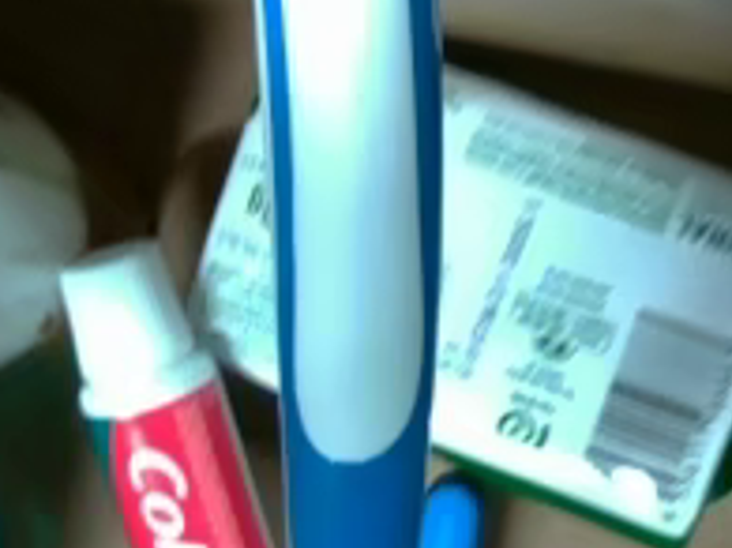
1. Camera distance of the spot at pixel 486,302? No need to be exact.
Around 18 cm.
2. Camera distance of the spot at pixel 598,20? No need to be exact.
Around 16 cm.
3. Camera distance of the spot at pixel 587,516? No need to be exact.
Around 19 cm.
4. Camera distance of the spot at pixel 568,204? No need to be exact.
Around 18 cm.
